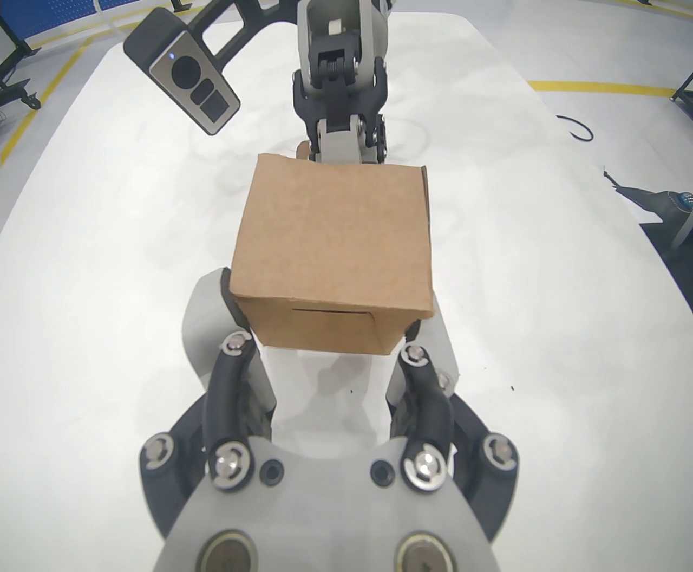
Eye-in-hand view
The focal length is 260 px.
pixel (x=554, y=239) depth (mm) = 204
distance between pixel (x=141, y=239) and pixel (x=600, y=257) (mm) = 377
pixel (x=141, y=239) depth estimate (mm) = 211
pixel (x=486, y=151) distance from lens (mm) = 250
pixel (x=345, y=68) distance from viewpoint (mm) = 109
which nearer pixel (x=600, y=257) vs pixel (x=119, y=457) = pixel (x=119, y=457)
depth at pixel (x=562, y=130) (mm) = 266
